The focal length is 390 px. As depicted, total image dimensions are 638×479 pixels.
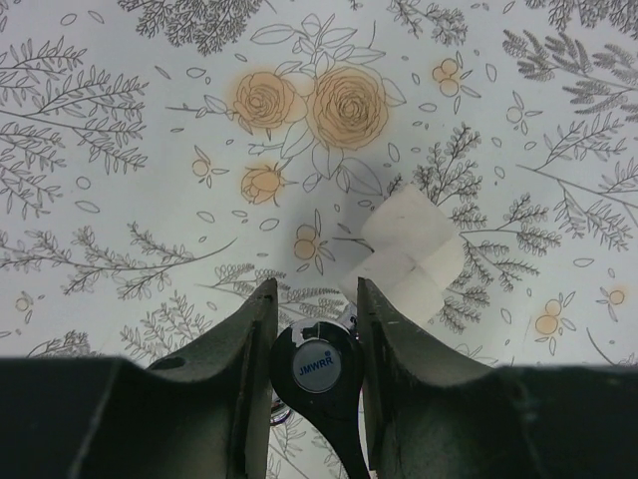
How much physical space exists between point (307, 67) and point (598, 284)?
0.192 m

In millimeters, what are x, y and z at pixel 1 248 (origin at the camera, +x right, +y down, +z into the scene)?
(-154, 4, 184)

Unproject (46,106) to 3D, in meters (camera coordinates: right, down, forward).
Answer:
(-0.129, -0.062, 0.179)

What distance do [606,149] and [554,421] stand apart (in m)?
0.224

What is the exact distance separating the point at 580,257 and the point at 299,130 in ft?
0.537

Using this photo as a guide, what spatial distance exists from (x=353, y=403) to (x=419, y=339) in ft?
0.121

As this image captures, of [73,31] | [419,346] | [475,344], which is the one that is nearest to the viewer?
[419,346]

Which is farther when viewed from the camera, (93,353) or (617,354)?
(617,354)

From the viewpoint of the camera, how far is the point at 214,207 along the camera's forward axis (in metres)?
0.190

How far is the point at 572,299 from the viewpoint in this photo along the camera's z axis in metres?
0.211

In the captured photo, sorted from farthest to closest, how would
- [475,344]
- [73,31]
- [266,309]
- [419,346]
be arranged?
[475,344] → [73,31] → [266,309] → [419,346]

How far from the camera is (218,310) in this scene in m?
0.196

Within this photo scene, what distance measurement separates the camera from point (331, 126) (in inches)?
7.48

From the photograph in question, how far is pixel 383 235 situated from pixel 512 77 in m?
0.103

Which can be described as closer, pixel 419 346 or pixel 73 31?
pixel 419 346

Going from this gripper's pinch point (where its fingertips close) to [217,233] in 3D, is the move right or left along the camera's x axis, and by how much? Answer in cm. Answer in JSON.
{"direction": "left", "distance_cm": 5.1}

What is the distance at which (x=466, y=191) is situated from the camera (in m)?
0.199

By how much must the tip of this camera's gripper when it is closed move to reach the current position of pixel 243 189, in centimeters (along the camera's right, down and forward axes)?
(-3.7, -4.5, 4.1)

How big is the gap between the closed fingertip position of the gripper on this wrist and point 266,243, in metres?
0.055

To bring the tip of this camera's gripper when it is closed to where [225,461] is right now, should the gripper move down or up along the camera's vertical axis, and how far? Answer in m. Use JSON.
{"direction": "down", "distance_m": 0.019}

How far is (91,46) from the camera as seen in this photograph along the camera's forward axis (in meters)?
0.177

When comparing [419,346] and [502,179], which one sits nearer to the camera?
[419,346]

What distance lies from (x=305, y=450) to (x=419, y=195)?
14.8cm

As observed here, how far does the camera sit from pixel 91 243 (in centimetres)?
18.7

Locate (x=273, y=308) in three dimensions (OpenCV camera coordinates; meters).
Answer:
(-0.015, 0.020, 0.113)

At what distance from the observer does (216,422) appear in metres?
0.055

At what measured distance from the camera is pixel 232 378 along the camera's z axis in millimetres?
67
